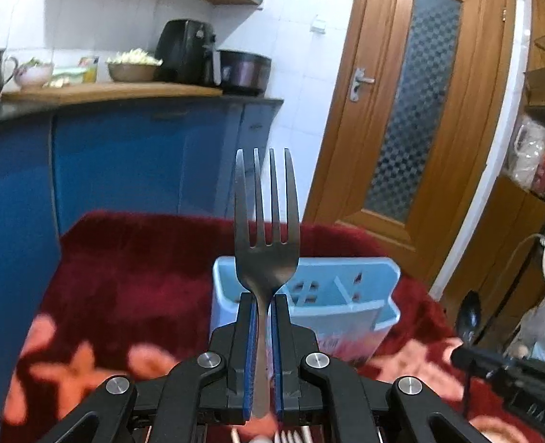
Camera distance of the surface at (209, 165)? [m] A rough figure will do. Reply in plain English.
From where the picture was taken, the surface at (209, 165) is about 1.09 meters away.
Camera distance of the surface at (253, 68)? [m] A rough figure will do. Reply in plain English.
From where the picture was taken, the surface at (253, 68) is about 1.27 meters away.
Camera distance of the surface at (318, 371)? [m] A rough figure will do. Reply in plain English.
From where the picture was taken, the surface at (318, 371) is about 0.07 meters away.
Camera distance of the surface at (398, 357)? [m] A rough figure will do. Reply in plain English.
From where the picture was taken, the surface at (398, 357) is about 0.32 meters away.
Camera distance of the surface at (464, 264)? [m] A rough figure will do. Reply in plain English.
From where the picture was taken, the surface at (464, 264) is about 1.27 meters away.
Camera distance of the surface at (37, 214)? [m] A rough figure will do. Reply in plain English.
From where the picture was taken, the surface at (37, 214) is about 0.46 meters away.
